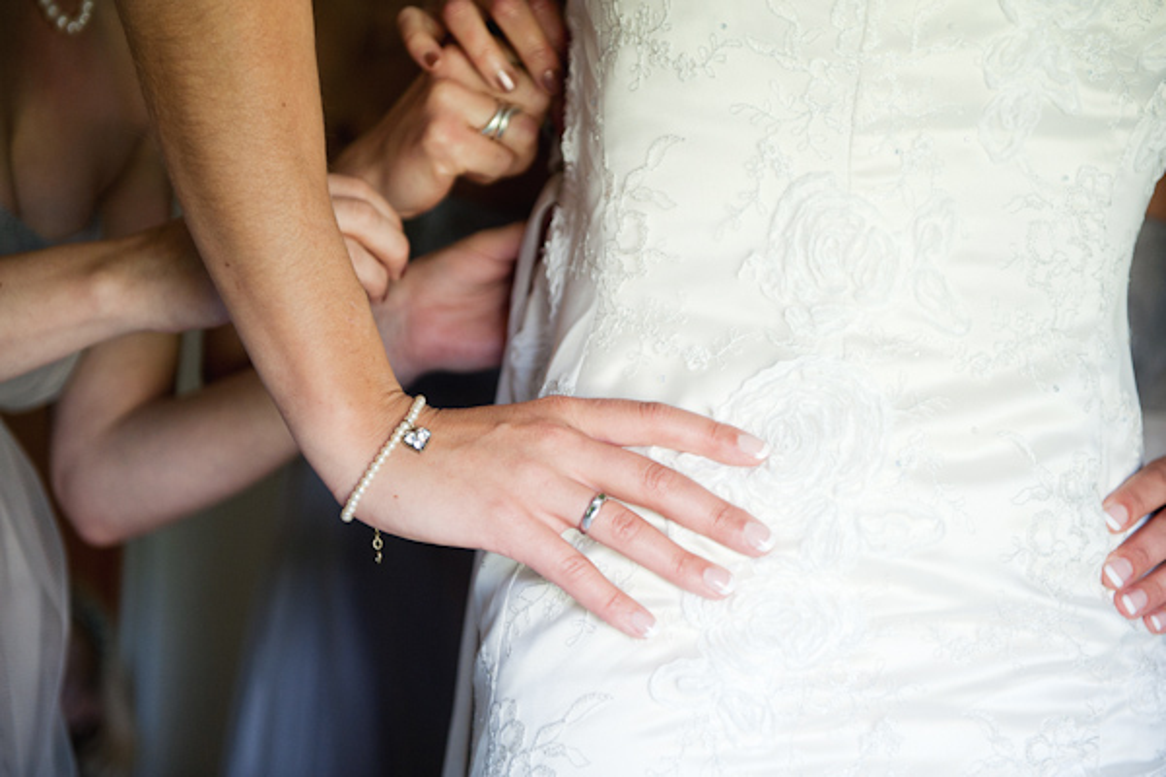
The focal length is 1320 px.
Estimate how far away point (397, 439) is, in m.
0.537
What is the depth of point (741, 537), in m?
0.479
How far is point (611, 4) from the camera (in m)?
0.521
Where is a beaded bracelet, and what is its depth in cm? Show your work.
Location: (379, 459)
Edge pixels: (350, 521), (424, 399)
Size in pixels = √((424 − 350)² + (521 − 399)²) = 143 px
True size ≈ 5.8 cm
Depth = focal length × true size / size in pixels = 1320 × 5.8 / 143 = 53.5 cm
